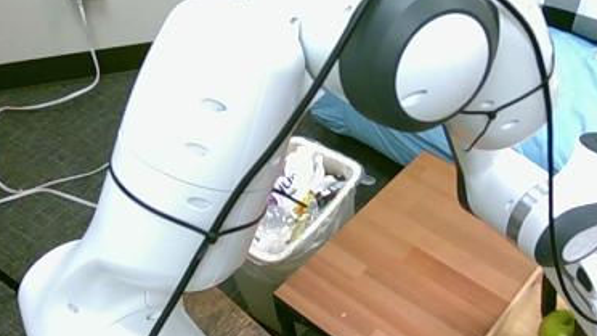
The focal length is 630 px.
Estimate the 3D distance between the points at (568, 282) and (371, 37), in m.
0.596
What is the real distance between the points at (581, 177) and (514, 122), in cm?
21.6
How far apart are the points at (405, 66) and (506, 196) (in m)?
0.396
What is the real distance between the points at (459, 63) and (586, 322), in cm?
55.4
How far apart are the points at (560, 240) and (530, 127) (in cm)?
19.6
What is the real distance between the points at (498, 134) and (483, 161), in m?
0.199
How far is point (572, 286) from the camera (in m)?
0.850
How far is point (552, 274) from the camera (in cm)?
90.1
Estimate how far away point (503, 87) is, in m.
0.508
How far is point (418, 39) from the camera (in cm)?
36.9
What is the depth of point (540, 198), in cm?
71.0
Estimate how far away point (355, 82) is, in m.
0.389
